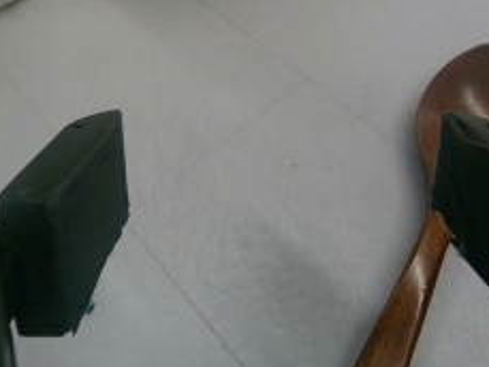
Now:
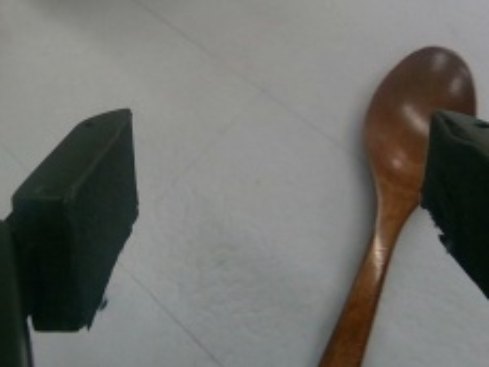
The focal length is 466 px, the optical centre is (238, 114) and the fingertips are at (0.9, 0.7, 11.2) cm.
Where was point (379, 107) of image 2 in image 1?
[432, 104]
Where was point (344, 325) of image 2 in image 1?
[384, 324]
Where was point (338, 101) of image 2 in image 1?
[386, 96]
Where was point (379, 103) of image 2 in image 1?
[431, 100]
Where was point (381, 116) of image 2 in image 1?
[434, 109]
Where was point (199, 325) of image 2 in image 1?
[214, 308]
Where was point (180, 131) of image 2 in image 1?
[215, 108]
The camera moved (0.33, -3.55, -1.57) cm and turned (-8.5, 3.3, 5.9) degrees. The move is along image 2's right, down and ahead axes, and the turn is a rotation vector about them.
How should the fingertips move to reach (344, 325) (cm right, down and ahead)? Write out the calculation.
In image 1: (384, 324)
Lens distortion: small
Without the rotation = (384, 324) rotated by (8.5, -3.3, -5.9) degrees = (364, 230)
Shift in y = 230 − 325 = -95 px
Pixels from centre = 230 − 114 = 116 px
Depth = (focal length × move down − pixels from centre × move ahead) ÷ shift = (466 × (-3.55) − 116 × (-1.57)) ÷ (-95) = (-1654.3 − (-182.12)) ÷ (-95) = -1472.18 ÷ (-95) = 15.5 cm
Right of the camera = (x − centre x) × depth ÷ focal length = (344 − 238) × 15.5 ÷ 466 = 3.5 cm
Down from the camera = (y − centre y) × depth ÷ focal length = (325 − 114) × 15.5 ÷ 466 = 7.0 cm
From the fingertips = (right, down, depth) − fingertips = (3.5, 7.0, 15.5) − (0.9, 0.7, 11.2) = (2.6, 6.3, 4.3) cm
Between the fingers? no
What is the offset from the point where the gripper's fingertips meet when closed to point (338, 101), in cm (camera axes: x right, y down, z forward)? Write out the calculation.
In image 1: (386, 96)
Lens distortion: small
Without the rotation = (386, 96) rotated by (8.5, -3.3, -5.9) degrees = (353, 13)
Shift in y = 13 − 101 = -88 px
Pixels from centre = 13 − 114 = -101 px
Depth = (focal length × move down − pixels from centre × move ahead) ÷ shift = (466 × (-3.55) − (-101) × (-1.57)) ÷ (-88) = (-1654.3 − 158.57) ÷ (-88) = -1812.87 ÷ (-88) = 20.6 cm
Right of the camera = (x − centre x) × depth ÷ focal length = (338 − 238) × 20.6 ÷ 466 = 4.4 cm
Down from the camera = (y − centre y) × depth ÷ focal length = (101 − 114) × 20.6 ÷ 466 = -0.6 cm
From the fingertips = (right, down, depth) − fingertips = (4.4, -0.6, 20.6) − (0.9, 0.7, 11.2) = (3.5, -1.3, 9.4) cm
Between the fingers? no
